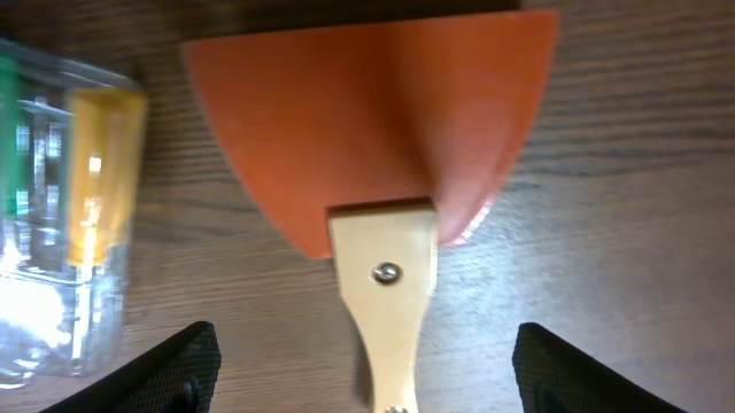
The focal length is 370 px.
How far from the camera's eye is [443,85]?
4.06 inches

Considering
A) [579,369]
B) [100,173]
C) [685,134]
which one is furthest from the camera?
[685,134]

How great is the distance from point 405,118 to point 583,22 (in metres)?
0.063

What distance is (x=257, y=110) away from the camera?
10.4cm

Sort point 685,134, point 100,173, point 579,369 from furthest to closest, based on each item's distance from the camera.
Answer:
point 685,134 > point 100,173 > point 579,369

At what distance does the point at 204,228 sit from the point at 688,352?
22.5 cm

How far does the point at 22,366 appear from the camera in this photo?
0.487 feet

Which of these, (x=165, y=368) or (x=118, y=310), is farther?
(x=118, y=310)

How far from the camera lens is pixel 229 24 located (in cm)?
10.7

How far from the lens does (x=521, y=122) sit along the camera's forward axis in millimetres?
108

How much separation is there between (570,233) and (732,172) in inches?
2.38

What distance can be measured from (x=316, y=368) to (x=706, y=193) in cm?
17.3

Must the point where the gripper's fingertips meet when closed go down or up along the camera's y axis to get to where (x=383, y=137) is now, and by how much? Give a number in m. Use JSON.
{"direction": "up", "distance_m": 0.055}

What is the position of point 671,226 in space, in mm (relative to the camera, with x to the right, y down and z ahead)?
(121, 8, 145)

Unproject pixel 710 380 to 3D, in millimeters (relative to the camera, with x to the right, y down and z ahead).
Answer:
(173, 88, 185)

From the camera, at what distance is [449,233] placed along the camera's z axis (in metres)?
0.123

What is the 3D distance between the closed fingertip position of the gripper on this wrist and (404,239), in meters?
0.038

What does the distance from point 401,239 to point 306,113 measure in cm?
4.9

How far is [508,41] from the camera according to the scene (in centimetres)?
10.0

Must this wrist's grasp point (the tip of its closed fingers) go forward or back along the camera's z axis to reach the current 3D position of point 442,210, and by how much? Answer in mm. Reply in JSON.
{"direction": "forward", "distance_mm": 24}

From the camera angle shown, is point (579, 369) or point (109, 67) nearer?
point (579, 369)

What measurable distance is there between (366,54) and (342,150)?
2.7cm

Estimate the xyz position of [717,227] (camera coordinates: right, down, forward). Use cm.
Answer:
(14.0, 0.9, 14.6)

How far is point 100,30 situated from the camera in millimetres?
106

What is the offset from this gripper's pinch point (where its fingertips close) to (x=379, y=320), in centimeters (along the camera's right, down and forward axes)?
(0.6, 0.7, 4.1)

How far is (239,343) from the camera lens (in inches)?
6.31

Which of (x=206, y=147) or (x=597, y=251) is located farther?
(x=597, y=251)
